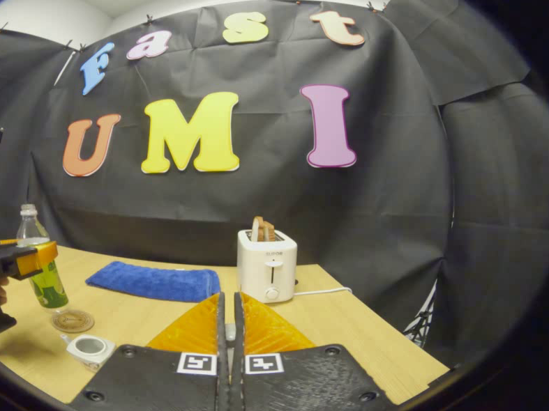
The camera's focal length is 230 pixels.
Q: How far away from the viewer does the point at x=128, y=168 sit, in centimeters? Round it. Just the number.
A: 68
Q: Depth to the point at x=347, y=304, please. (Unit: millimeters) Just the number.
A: 467
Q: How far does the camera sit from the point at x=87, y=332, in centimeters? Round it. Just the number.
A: 24
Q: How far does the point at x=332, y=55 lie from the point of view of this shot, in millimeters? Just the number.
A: 628
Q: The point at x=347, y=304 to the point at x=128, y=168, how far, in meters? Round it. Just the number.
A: 0.83
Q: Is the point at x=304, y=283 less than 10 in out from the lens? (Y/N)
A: N
